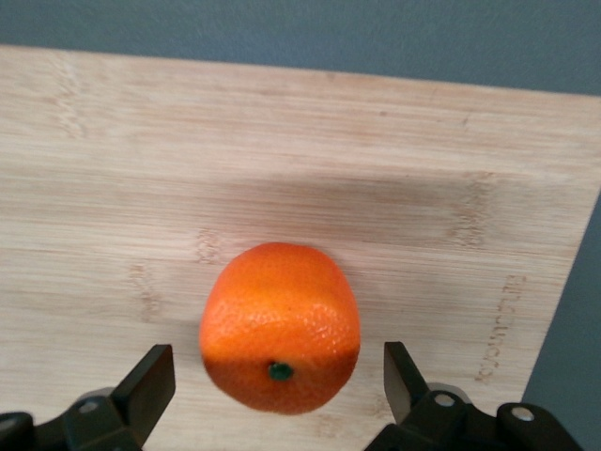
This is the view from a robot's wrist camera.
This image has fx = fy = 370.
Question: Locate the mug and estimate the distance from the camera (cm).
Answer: mug not found

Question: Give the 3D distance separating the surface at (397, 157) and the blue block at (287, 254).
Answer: can't see any blue block

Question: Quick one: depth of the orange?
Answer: 13.0 cm

